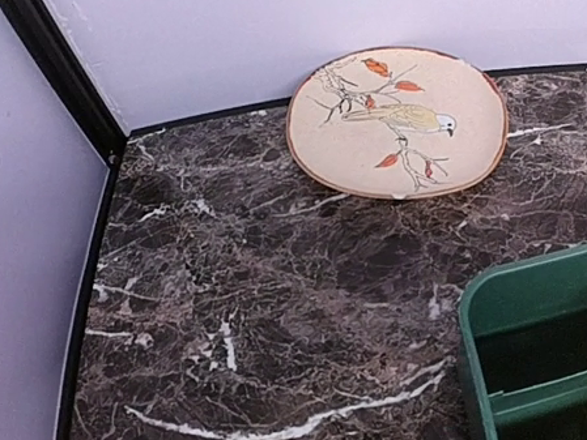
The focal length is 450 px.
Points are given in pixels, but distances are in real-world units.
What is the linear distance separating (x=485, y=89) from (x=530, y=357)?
24.5 centimetres

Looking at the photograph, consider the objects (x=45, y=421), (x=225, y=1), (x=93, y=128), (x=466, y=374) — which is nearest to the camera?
(x=466, y=374)

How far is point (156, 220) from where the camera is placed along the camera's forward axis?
0.40m

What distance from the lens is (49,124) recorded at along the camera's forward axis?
42.0cm

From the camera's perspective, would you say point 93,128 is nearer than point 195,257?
No

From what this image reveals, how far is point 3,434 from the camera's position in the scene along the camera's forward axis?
272 mm

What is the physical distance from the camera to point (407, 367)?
0.28 meters

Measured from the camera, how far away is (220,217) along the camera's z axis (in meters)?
0.39

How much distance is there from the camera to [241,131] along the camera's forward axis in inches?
17.64

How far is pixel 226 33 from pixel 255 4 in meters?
0.04

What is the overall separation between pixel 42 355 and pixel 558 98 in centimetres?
55.4

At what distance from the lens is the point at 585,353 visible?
255 mm

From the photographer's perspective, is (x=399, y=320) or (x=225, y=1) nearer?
(x=399, y=320)

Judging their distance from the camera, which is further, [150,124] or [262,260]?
[150,124]

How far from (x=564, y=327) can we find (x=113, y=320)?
349 mm

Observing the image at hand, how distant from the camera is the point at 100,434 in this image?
11.52 inches

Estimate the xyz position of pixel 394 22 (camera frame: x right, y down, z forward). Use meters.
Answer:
(0.103, -0.200, 0.418)

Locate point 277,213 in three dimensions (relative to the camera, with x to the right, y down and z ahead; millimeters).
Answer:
(-13, -6, 378)

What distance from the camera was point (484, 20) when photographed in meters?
0.41

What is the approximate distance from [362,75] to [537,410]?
0.35m

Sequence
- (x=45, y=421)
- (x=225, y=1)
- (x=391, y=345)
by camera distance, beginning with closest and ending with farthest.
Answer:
(x=391, y=345) < (x=45, y=421) < (x=225, y=1)

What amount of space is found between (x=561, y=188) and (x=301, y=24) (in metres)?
0.29

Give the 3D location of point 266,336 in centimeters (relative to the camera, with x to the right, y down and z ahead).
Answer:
(-2.0, 8.4, 31.6)
